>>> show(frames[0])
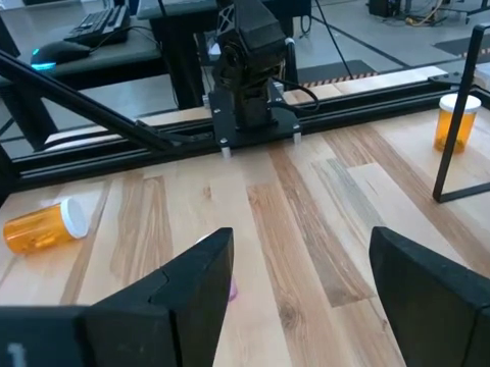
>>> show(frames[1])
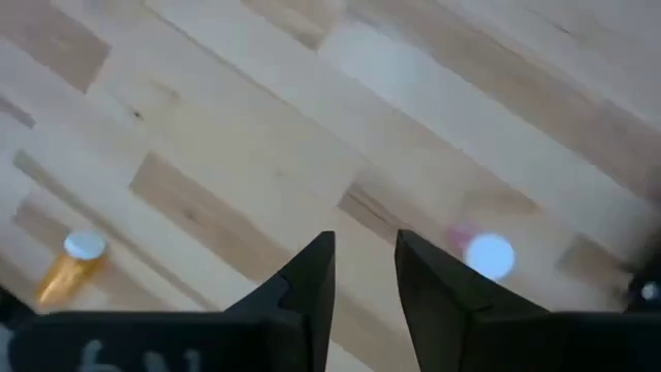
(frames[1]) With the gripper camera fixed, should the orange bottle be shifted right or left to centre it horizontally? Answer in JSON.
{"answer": "right"}
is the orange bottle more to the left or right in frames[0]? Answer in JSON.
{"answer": "left"}
